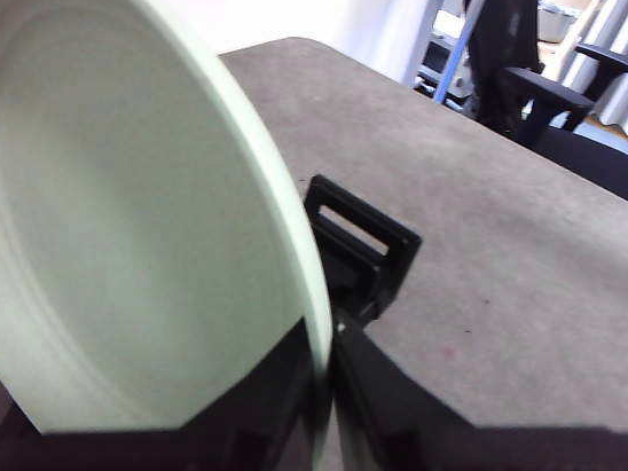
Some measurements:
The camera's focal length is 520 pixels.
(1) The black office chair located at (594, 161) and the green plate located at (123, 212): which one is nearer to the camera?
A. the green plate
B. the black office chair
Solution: A
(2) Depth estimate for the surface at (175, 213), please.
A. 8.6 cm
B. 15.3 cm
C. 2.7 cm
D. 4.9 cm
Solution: B
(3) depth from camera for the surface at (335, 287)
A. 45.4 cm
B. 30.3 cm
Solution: A
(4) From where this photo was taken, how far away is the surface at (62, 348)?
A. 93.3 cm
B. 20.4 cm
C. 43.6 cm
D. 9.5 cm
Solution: B
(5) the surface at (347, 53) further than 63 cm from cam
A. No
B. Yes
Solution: B
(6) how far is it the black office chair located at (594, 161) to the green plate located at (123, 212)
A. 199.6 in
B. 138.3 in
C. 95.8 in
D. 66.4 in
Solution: D
